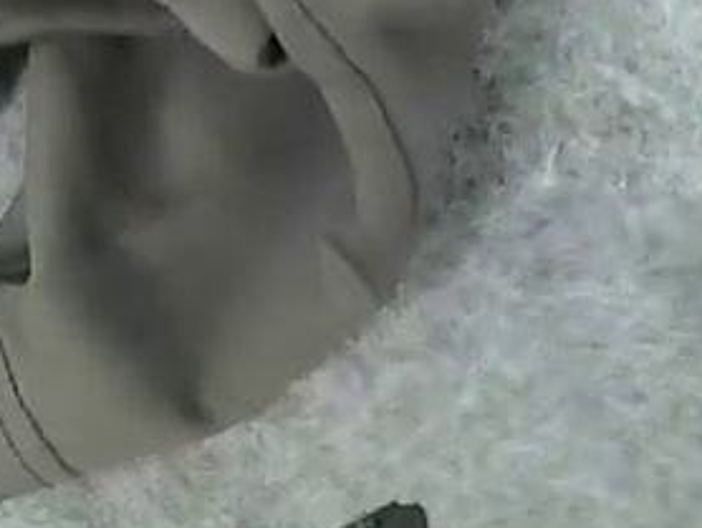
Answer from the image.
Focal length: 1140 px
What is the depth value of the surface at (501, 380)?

approximately 23.2 cm

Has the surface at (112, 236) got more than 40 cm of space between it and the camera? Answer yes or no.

no

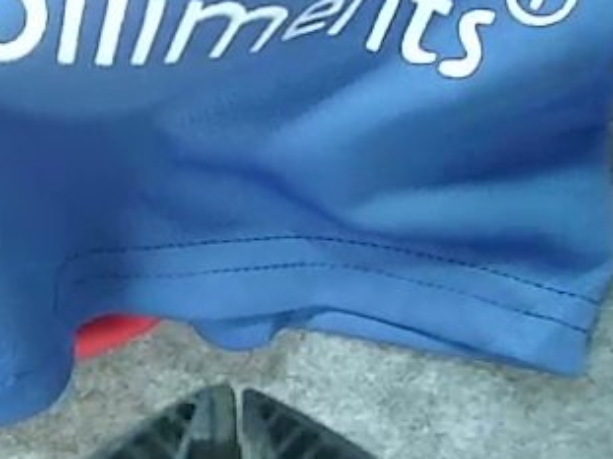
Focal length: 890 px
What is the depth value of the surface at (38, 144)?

approximately 15.0 cm

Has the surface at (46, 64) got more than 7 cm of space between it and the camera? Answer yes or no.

yes

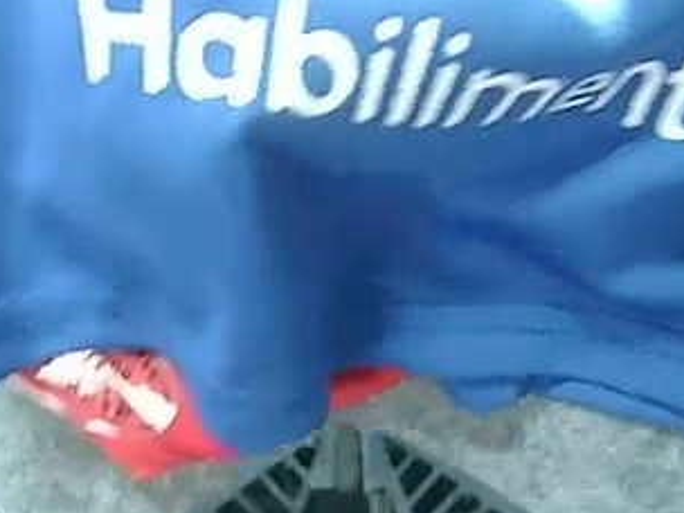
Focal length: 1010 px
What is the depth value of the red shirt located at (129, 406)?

approximately 24.3 cm

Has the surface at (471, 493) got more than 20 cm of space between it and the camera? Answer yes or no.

no

